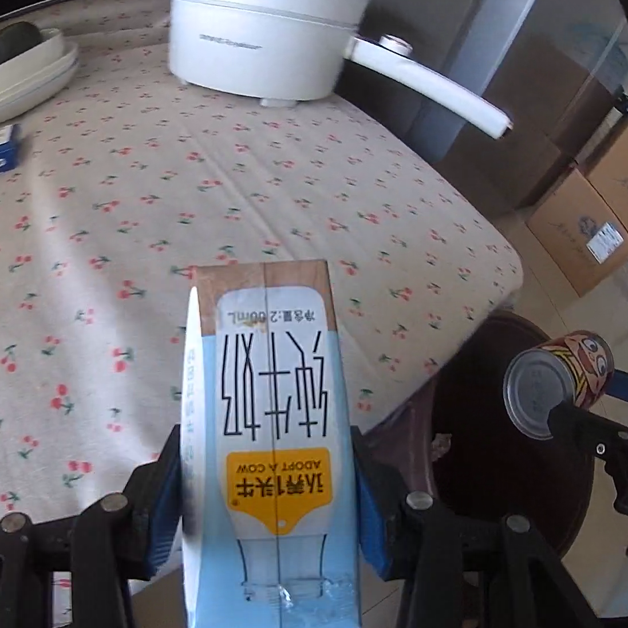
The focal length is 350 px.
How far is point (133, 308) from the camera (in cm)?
18.3
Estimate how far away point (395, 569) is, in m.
0.06
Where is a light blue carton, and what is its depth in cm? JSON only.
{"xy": [268, 525], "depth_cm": 8.6}
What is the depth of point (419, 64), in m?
0.27
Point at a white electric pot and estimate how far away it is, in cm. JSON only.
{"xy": [275, 44], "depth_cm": 25.1}
